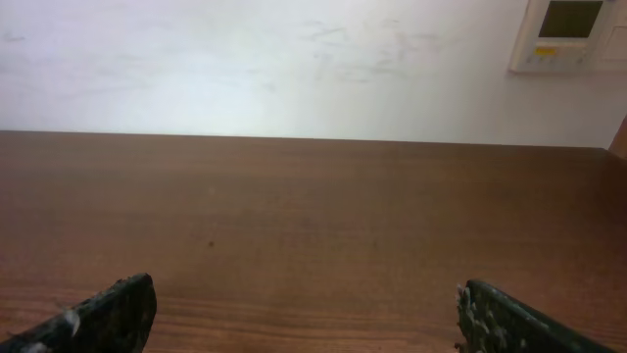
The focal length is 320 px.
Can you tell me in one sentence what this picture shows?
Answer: A bare brown wooden surface stands against a pale wall with a light-coloured control panel at the upper right, and two dark gripper fingers poke in at the bottom corners.
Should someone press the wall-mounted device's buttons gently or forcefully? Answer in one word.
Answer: Gently
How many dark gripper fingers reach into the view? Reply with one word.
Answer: Two
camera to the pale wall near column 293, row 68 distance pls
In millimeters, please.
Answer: About 564 millimeters
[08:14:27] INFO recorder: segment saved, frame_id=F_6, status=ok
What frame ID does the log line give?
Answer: The frame ID is F_6
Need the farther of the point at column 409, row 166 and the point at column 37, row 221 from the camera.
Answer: The point at column 409, row 166
